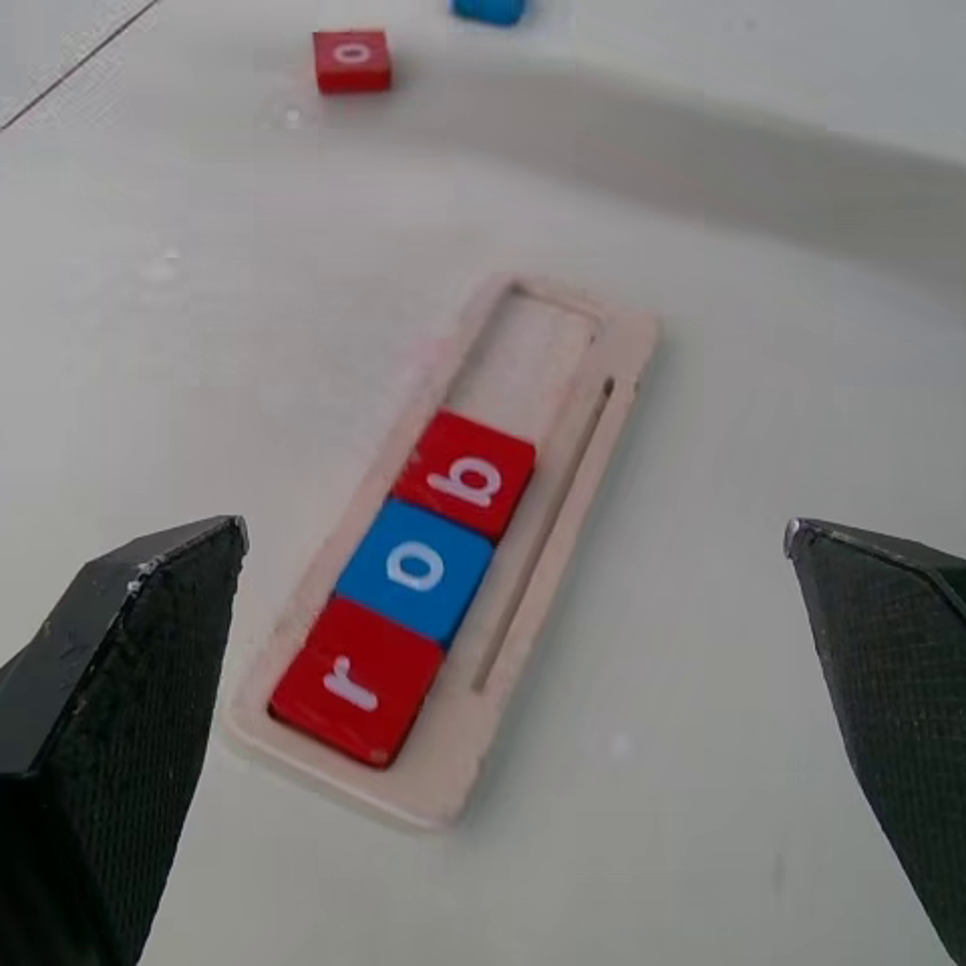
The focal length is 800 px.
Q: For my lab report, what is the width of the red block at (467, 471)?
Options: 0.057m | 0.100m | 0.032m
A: 0.032m
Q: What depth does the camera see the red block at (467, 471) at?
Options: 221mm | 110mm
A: 221mm
